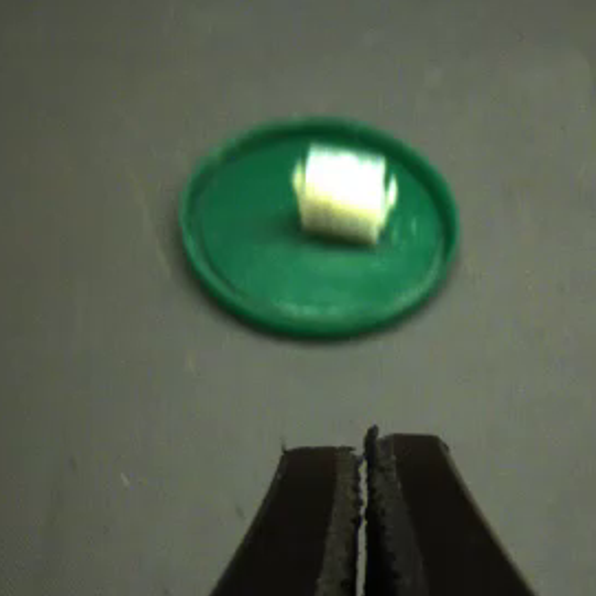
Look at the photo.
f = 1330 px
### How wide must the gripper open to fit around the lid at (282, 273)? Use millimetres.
85 mm.

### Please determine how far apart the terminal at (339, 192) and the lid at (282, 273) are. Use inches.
1.2 in.

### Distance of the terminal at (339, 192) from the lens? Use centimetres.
39.8 cm.

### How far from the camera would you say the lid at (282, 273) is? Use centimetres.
40.0 cm.

